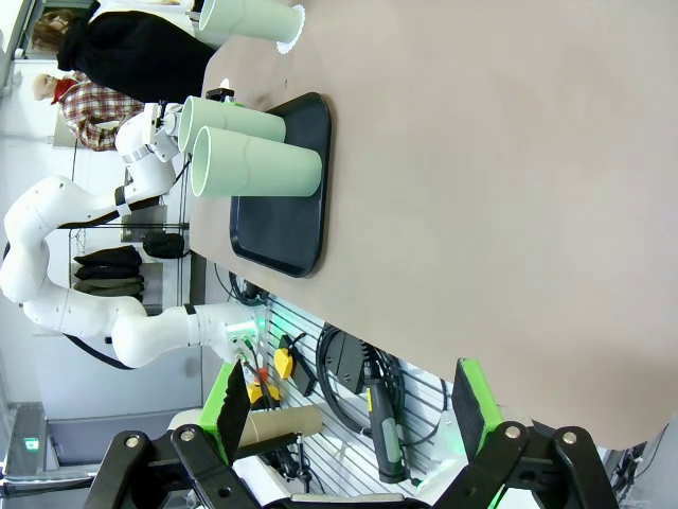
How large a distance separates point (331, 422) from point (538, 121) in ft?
2.28

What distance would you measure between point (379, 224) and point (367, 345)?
0.919 feet

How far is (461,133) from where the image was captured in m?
0.32

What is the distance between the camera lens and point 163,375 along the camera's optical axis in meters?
4.17

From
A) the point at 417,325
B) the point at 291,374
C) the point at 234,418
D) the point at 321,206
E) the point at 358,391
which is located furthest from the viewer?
the point at 291,374

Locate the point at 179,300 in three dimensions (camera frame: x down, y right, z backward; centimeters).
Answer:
(43.0, -192.2, -428.5)

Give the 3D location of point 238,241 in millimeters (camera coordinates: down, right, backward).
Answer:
(-47, -205, -751)

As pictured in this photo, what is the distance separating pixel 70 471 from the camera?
3.57 metres

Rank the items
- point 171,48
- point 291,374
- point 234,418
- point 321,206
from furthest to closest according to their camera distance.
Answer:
point 171,48 → point 291,374 → point 321,206 → point 234,418

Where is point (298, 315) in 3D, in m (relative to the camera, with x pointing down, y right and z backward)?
(0.115, -0.096, -0.857)

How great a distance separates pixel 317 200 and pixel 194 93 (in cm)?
160.0

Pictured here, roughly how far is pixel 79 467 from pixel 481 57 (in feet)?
18.85

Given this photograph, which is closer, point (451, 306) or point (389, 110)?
point (451, 306)

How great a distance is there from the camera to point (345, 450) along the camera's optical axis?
72.3cm

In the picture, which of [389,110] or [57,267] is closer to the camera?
[389,110]

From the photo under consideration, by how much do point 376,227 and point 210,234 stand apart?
62.0 cm

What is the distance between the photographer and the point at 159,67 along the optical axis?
1545 mm

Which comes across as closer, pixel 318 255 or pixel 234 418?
pixel 234 418

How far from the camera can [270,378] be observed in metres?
0.97

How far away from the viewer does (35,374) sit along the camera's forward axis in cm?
335.4

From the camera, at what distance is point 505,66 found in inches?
10.95

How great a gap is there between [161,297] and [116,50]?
3.24 m

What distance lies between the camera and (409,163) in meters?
0.38
